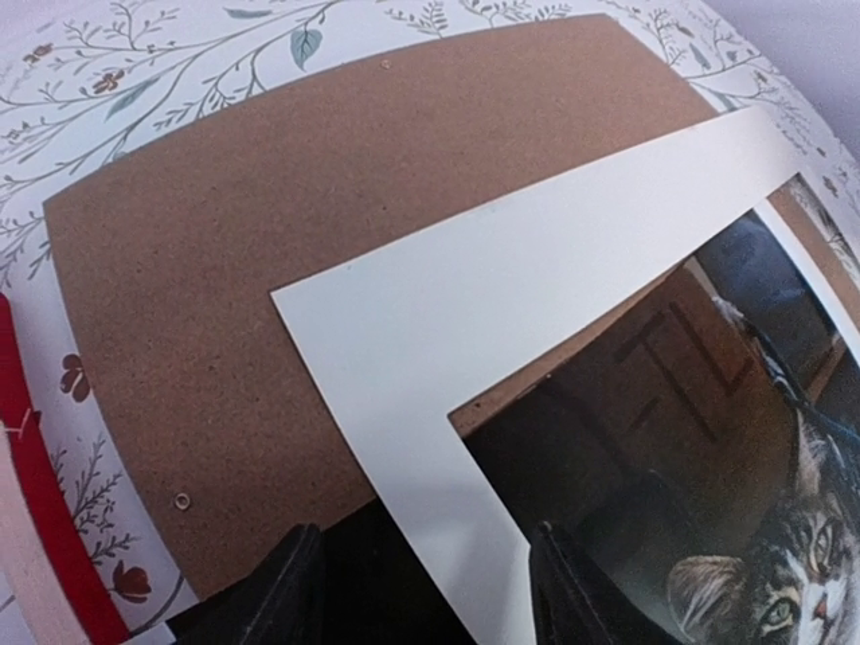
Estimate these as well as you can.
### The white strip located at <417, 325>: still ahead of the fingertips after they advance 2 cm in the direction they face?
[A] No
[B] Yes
B

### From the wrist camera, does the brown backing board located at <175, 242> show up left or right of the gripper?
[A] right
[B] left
B

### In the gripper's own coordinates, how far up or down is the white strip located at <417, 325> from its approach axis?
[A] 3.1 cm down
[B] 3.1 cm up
B

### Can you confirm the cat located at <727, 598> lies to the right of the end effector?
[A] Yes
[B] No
A

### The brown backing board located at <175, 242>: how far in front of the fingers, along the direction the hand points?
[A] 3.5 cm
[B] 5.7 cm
B

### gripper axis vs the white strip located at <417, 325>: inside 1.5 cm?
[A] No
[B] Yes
A

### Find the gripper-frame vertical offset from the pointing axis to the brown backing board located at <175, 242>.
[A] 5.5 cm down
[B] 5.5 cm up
B

